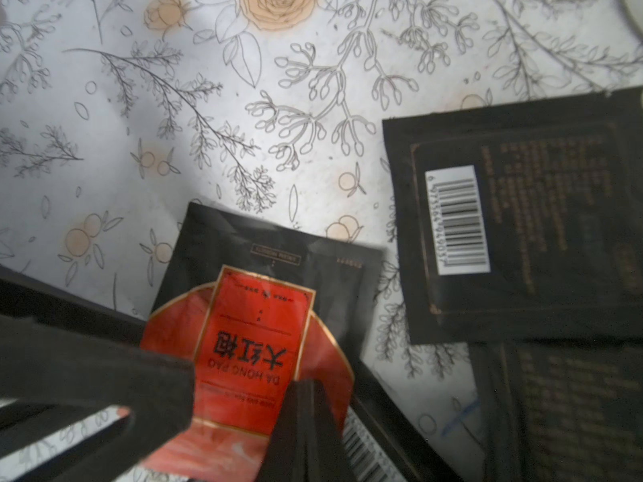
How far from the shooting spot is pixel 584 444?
0.079m

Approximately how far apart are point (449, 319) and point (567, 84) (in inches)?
3.69

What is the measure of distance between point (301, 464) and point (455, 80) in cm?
13.1

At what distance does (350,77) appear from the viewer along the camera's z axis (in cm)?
11.3

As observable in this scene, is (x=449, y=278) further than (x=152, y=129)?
No

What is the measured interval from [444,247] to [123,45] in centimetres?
16.7

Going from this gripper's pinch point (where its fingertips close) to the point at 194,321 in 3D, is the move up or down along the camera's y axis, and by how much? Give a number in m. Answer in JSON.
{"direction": "up", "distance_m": 0.023}

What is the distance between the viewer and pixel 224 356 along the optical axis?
0.095 meters

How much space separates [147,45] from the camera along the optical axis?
0.402 feet

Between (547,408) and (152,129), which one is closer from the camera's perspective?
(547,408)

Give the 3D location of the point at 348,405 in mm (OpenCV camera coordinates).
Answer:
(9, 55, 98)

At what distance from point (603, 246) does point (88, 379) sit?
0.491ft

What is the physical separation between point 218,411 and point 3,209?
13.7 cm

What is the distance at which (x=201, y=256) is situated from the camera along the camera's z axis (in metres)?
0.104

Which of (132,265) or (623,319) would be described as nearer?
(623,319)

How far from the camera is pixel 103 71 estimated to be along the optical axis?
0.403 feet

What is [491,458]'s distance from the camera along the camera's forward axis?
7.9 centimetres

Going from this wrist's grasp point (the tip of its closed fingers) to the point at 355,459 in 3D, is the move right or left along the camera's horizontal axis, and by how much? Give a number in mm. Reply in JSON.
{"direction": "right", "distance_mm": 18}

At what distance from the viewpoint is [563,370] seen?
3.40 inches

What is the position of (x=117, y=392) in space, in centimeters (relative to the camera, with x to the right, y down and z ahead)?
(-4.8, 3.3, 6.0)

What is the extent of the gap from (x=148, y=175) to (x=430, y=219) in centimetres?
11.9

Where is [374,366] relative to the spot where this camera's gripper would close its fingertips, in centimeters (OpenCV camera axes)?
(2.5, -0.8, 0.5)

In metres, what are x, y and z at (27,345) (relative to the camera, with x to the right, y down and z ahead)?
(-0.058, 0.019, 0.049)

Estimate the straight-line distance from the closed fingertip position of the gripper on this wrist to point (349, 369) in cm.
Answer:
1.7

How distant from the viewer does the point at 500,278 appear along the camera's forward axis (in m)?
0.093
